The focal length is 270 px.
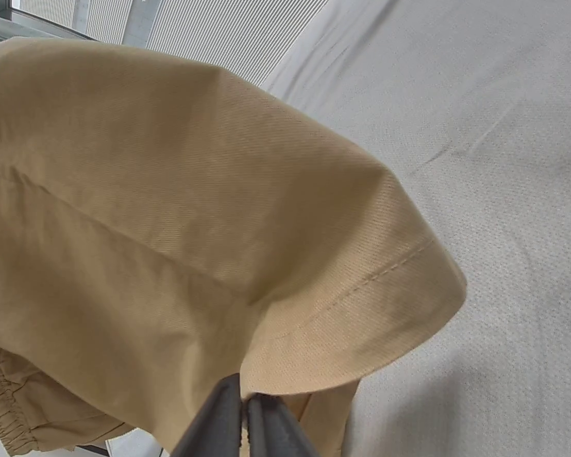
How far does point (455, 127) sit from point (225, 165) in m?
0.151

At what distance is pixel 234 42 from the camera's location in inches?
42.43

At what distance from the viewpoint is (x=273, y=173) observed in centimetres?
7.7

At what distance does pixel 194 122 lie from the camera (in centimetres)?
7.5

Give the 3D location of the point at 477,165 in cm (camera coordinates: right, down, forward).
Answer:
(10.4, -3.4, 12.9)

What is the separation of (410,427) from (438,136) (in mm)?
164

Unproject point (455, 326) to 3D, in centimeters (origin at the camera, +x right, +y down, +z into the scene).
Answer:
(7.8, 4.2, 10.7)

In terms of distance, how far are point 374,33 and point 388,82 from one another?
0.441 ft

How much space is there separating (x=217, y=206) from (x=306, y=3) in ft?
4.110

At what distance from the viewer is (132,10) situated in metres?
0.928

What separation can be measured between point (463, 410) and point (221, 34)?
4.622ft

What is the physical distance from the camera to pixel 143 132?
2.99 inches

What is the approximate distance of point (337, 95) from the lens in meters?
0.322

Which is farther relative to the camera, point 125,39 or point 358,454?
point 125,39

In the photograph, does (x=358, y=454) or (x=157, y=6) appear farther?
(x=157, y=6)

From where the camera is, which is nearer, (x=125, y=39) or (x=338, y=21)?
(x=338, y=21)

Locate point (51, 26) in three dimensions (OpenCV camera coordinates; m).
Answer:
(-1.218, -1.142, 0.895)

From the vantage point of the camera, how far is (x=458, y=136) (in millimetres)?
146

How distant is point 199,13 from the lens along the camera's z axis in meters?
0.968

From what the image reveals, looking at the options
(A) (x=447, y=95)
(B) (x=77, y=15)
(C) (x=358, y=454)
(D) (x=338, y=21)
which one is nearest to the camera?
(C) (x=358, y=454)

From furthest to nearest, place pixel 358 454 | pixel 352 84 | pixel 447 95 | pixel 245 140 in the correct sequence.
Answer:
pixel 352 84 > pixel 447 95 > pixel 358 454 > pixel 245 140

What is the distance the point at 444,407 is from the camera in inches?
3.64

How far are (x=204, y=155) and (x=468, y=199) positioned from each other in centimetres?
13.0
